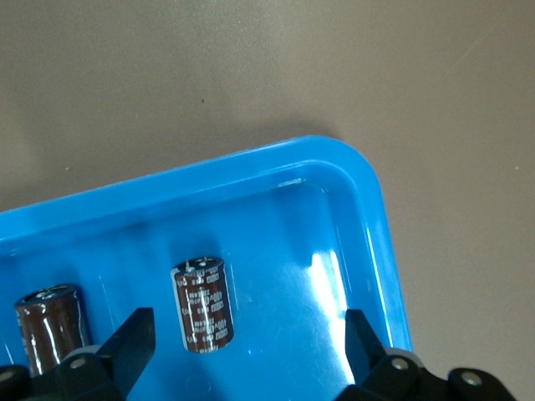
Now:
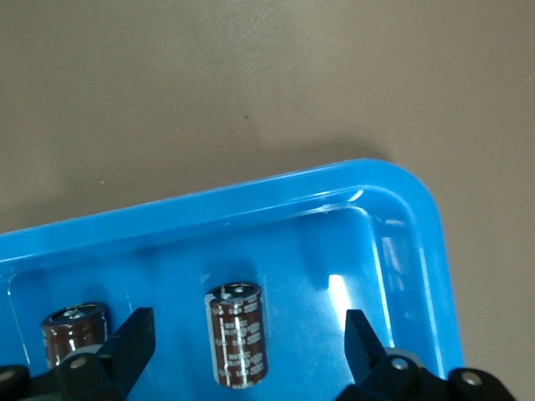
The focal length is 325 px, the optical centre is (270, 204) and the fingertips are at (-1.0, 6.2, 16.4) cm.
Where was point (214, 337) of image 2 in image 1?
[180, 307]
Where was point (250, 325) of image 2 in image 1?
[213, 294]
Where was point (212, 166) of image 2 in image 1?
[173, 149]
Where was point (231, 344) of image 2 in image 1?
[196, 312]
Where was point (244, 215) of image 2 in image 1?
[209, 192]
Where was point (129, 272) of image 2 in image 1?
[99, 254]
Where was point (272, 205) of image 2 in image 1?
[234, 180]
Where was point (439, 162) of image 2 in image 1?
[384, 139]
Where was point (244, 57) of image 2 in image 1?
[197, 43]
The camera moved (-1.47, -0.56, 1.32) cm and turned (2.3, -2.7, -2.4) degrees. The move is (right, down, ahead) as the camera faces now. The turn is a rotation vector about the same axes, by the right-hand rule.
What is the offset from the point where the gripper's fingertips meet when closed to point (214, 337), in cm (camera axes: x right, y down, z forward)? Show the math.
Match in image 1: (180, 307)
Lens distortion: small
With the camera's turn undone = (180, 307) rotated by (-2.3, 2.7, 2.4) degrees = (191, 317)
Parallax in x = 191 - 214 = -23 px
Pixels from centre = 191 - 270 = -79 px
Depth = (focal length · move right - pixels from centre · move ahead) / parallax = (325 · (-1.47) - (-79) · 1.32) / (-23) = (-477.75 - (-104.28)) / (-23) = -373.47 / (-23) = 16.2 cm
Right of the camera = (x - centre x) · depth / focal length = (214 - 270) · 16.2 / 325 = -2.8 cm
Down from the camera = (y - centre y) · depth / focal length = (337 - 204) · 16.2 / 325 = 6.6 cm
From the fingertips = (right, down, depth) - fingertips = (-2.8, 6.6, 16.2) - (-1.0, 6.2, 16.4) = (-1.8, 0.4, -0.2) cm
If I closed now, would that point be between the fingertips? yes
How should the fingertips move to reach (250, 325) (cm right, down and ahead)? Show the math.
Match in image 1: (213, 294)
Lens distortion: small
With the camera's turn undone = (213, 294) rotated by (-2.3, 2.7, 2.4) degrees = (224, 305)
Parallax in x = 224 - 250 = -26 px
Pixels from centre = 224 - 270 = -46 px
Depth = (focal length · move right - pixels from centre · move ahead) / parallax = (325 · (-1.47) - (-46) · 1.32) / (-26) = (-477.75 - (-60.72)) / (-26) = -417.03 / (-26) = 16.0 cm
Right of the camera = (x - centre x) · depth / focal length = (250 - 270) · 16.0 / 325 = -1.0 cm
Down from the camera = (y - centre y) · depth / focal length = (325 - 204) · 16.0 / 325 = 6.0 cm
From the fingertips = (right, down, depth) - fingertips = (-1.0, 6.0, 16.0) - (-1.0, 6.2, 16.4) = (0.0, -0.2, -0.4) cm
If I closed now, would that point be between the fingertips? yes
